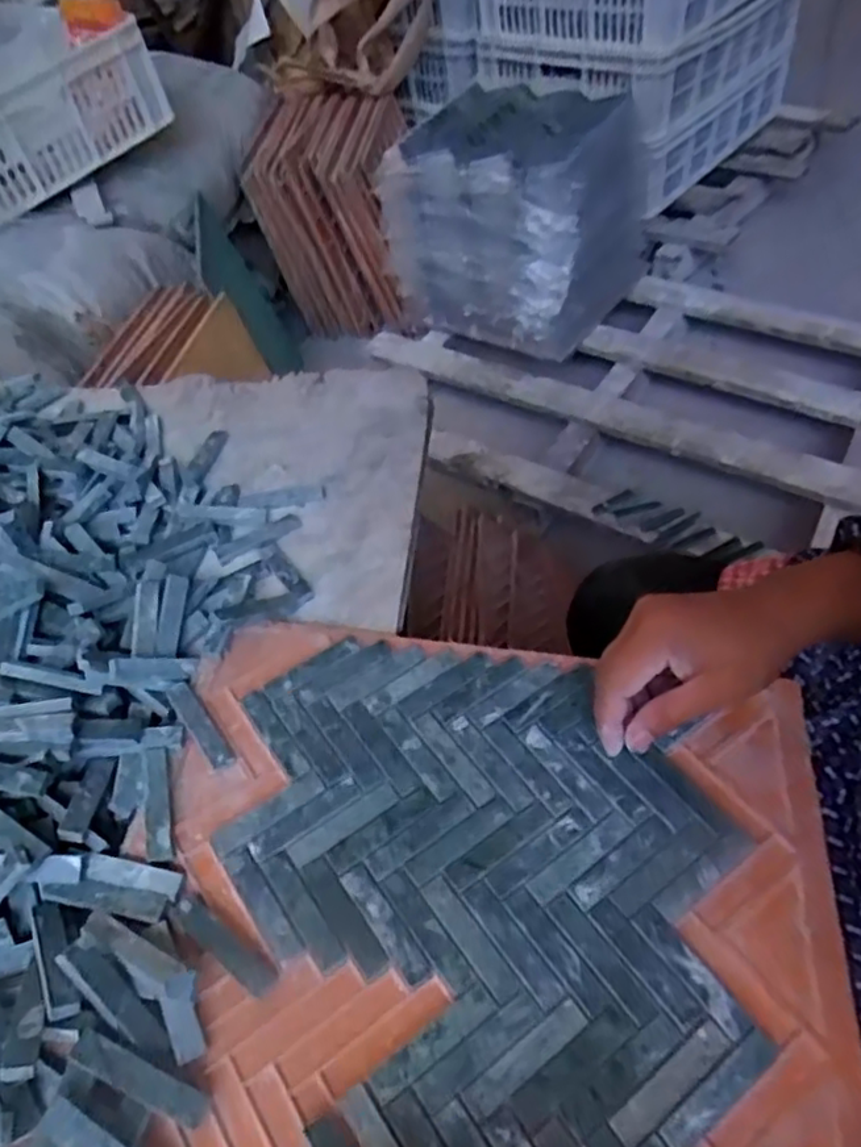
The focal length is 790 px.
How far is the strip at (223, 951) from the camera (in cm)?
37.4
